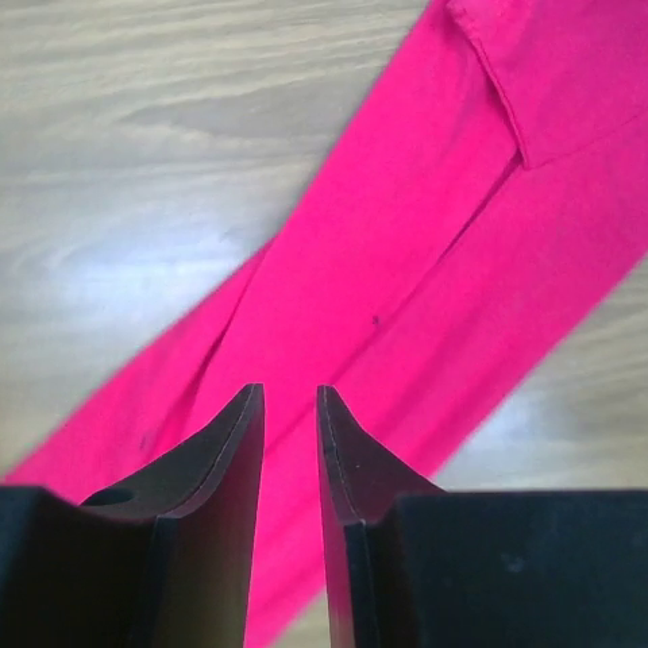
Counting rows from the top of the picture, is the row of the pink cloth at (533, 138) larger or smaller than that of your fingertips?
smaller
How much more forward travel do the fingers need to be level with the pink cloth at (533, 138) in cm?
20.1 centimetres
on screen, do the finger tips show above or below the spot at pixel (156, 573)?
above
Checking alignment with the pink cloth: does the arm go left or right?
right
